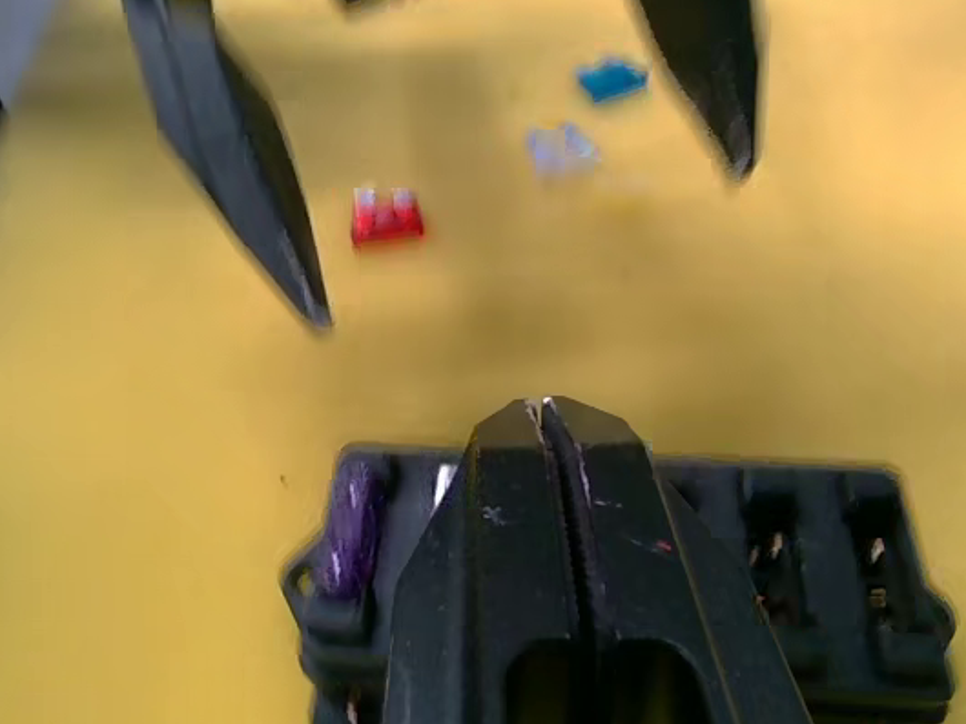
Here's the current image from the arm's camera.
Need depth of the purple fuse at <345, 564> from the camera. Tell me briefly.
The purple fuse at <345, 564> lies at roughly 10.4 centimeters from the camera.

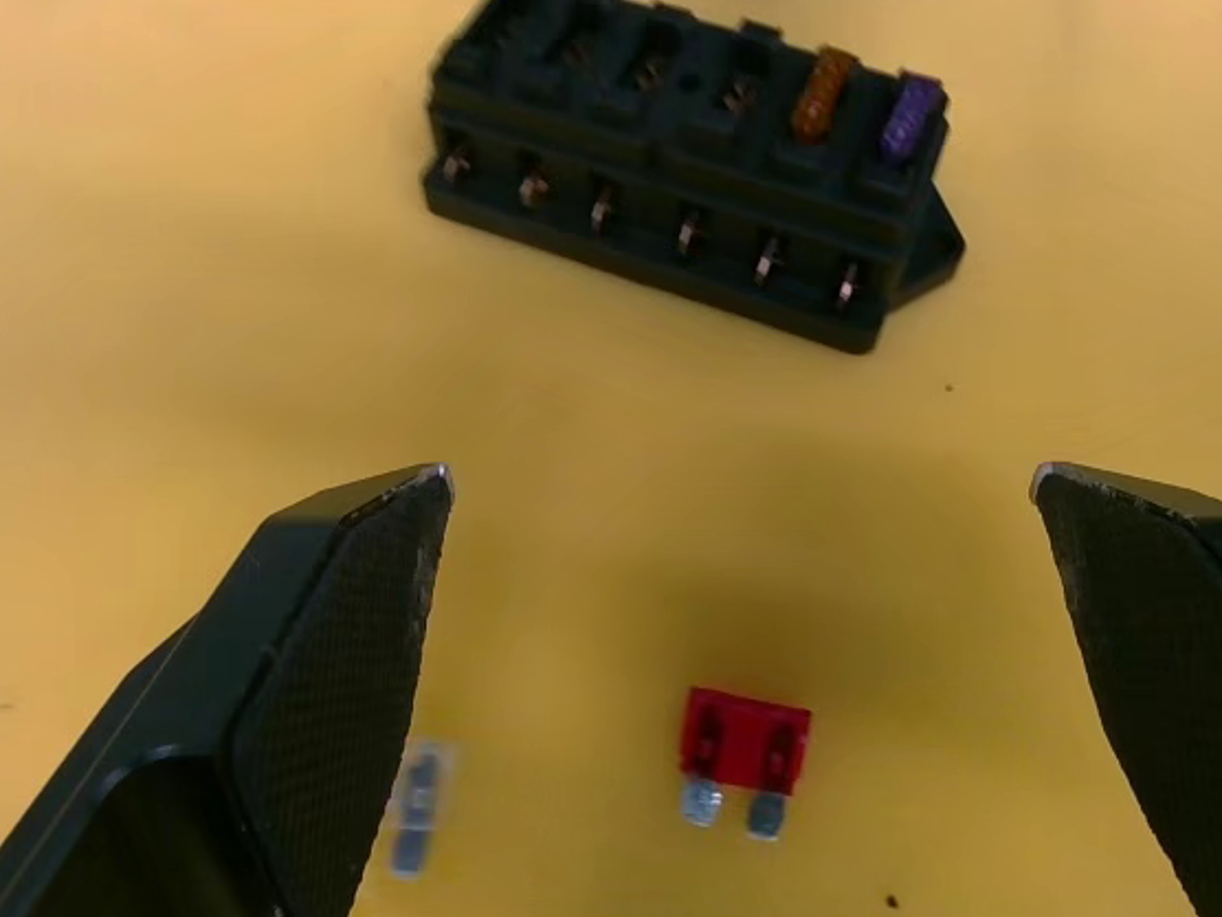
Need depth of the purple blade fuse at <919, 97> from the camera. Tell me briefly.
The purple blade fuse at <919, 97> lies at roughly 14.4 centimeters from the camera.

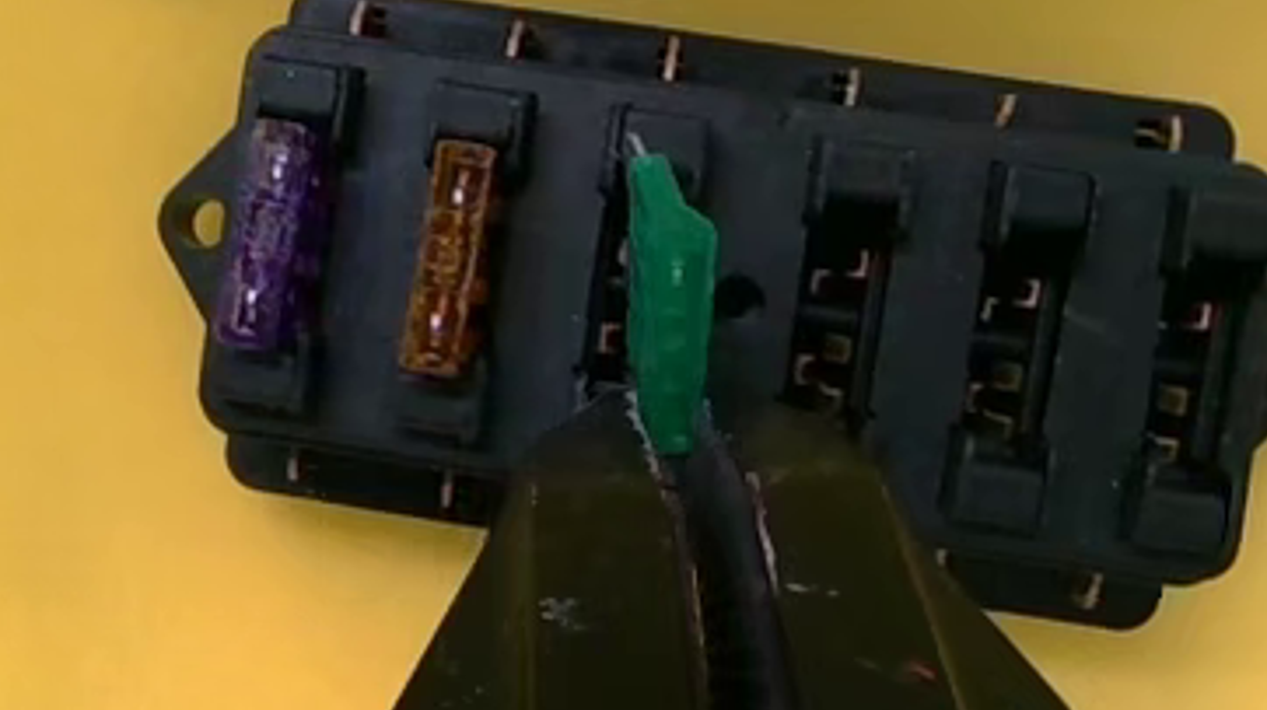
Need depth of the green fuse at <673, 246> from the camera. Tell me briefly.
The green fuse at <673, 246> lies at roughly 10.2 centimeters from the camera.

